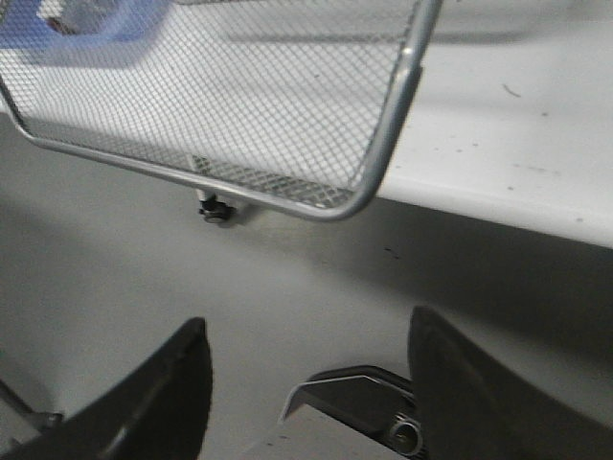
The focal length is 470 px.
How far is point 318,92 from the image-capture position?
28.9 centimetres

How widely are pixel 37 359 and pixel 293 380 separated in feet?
3.249

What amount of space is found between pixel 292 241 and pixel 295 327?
0.671ft

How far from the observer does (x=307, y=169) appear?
0.920 feet

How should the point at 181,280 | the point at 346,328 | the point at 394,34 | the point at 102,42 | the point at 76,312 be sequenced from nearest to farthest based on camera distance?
the point at 394,34
the point at 102,42
the point at 346,328
the point at 181,280
the point at 76,312

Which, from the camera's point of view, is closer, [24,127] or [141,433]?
[141,433]

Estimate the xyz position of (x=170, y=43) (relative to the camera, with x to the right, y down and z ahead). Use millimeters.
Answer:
(-109, -144, 389)

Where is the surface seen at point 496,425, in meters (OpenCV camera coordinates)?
(0.027, 0.029, 0.067)

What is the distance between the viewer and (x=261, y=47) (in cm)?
32.6

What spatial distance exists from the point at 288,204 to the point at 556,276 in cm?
81.1

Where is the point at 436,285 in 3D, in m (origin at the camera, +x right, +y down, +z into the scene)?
(0.262, 0.131, 0.935)

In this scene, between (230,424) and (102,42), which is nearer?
(102,42)

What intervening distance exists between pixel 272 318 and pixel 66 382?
78.0cm

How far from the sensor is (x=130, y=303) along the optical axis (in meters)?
1.393

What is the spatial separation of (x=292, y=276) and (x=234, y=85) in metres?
0.826

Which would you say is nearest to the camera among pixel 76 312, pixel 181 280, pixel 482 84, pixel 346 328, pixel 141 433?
pixel 141 433

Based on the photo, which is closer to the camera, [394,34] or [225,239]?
[394,34]

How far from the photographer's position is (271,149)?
29.9 centimetres

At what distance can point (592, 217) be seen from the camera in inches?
7.79

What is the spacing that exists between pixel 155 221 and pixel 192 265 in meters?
0.215

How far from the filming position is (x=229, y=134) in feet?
1.058

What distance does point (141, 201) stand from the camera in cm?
147.3

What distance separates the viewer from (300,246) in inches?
44.57
